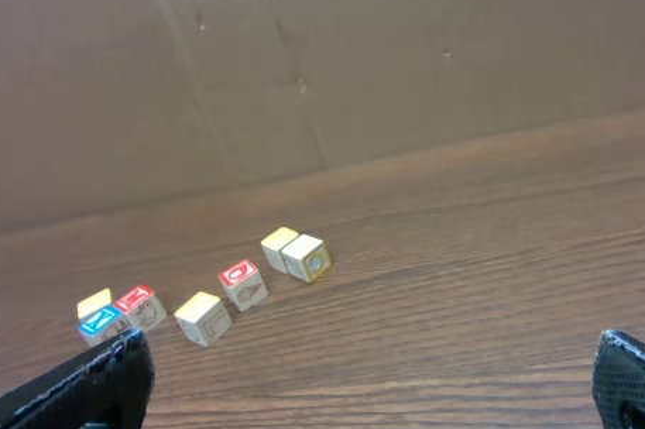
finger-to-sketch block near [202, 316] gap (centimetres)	32.6
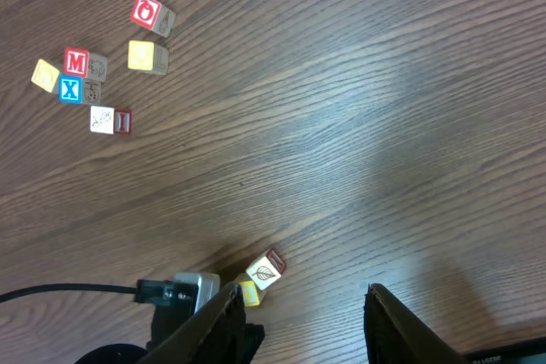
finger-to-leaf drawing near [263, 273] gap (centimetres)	28.5
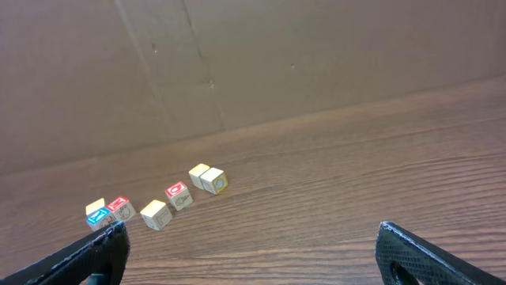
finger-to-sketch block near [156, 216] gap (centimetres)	32.8
